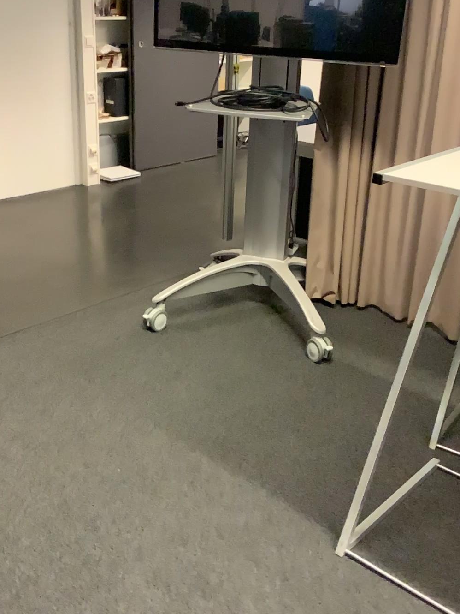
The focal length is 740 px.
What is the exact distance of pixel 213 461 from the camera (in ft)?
8.23

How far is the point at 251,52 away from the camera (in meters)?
3.09

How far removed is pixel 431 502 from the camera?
236 centimetres

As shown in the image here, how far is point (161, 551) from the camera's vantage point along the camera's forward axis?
211 cm

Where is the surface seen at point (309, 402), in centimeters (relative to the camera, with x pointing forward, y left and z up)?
(289, -31, -36)

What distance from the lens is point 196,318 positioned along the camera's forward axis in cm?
352

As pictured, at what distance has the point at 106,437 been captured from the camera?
261 centimetres

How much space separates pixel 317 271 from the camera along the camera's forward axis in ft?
12.2

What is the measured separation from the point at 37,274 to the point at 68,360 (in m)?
1.02

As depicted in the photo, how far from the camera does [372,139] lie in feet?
11.2

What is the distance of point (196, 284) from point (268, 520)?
4.92 ft

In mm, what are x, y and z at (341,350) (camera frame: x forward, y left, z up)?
(3320, -493, -190)

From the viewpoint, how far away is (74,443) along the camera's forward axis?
2560 millimetres

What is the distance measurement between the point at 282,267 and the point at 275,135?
62cm

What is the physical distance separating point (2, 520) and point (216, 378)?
1.08 meters

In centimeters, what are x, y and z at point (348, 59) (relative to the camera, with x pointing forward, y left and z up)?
(298, -49, 102)
